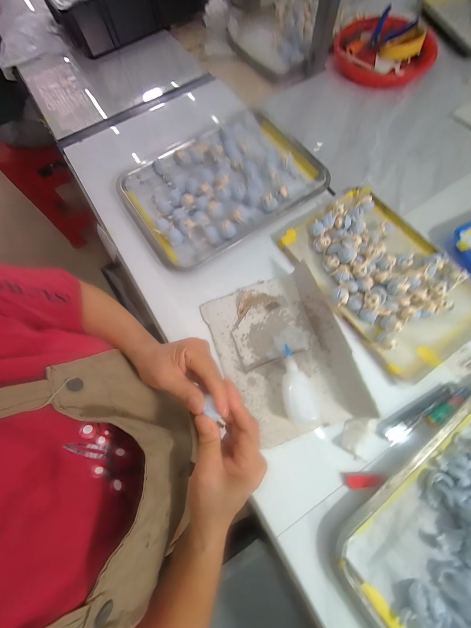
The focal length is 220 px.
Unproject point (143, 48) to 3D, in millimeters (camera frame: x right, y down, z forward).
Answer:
(-265, -763, 632)

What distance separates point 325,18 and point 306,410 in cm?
75.8

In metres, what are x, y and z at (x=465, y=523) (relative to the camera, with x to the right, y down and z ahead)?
(0.270, 0.245, 0.258)

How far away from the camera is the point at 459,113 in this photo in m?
0.460

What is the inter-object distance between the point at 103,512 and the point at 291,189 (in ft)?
1.744

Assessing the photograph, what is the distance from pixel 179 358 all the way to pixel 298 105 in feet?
2.172

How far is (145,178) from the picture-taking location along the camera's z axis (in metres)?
0.444

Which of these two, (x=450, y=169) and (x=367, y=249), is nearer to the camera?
(x=367, y=249)

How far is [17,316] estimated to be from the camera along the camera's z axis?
0.665 feet

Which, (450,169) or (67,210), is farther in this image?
(67,210)

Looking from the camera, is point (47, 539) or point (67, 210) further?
point (67, 210)

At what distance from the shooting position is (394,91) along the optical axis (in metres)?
0.510

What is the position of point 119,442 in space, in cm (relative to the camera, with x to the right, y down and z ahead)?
(-11.6, 12.8, 21.9)

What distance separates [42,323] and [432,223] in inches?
24.22

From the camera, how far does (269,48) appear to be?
61.8 cm

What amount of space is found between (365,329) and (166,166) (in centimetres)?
47.0

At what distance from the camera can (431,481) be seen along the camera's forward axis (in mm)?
282

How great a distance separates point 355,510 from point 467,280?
383mm

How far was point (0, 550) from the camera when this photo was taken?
14.0cm

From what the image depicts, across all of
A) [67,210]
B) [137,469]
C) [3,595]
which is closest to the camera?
[3,595]

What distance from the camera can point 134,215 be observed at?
41.1cm

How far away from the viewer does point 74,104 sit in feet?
2.374

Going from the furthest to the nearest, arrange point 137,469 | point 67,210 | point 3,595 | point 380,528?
point 67,210
point 380,528
point 137,469
point 3,595
